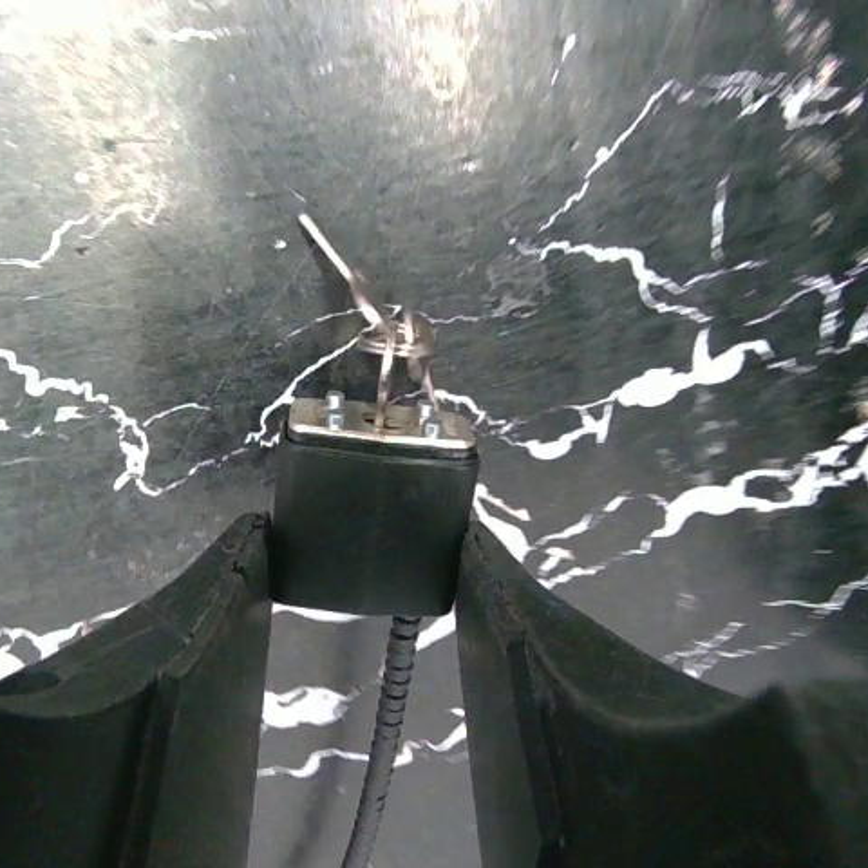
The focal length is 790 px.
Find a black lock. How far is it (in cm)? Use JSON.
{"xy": [377, 480], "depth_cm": 12.7}
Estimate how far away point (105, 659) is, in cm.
8.0
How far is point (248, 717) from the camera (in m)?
0.11
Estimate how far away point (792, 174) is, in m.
0.16
